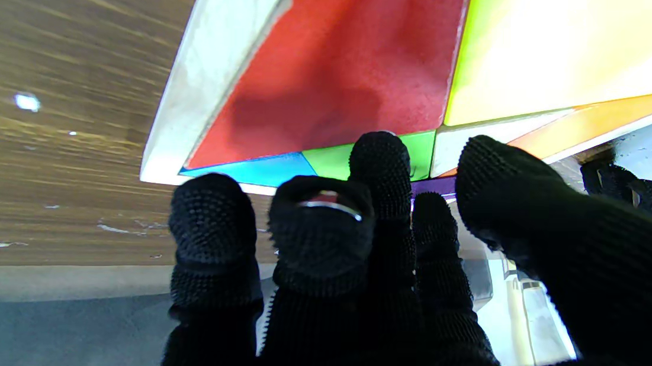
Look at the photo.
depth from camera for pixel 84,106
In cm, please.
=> It's 9.9 centimeters away.
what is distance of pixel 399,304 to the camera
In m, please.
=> 0.098 meters.
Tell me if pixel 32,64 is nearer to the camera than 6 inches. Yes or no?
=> yes
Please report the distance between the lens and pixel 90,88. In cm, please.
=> Approximately 9.2 centimeters.
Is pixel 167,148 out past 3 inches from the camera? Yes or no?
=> yes
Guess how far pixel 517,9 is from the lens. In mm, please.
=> Depth: 65 millimeters.
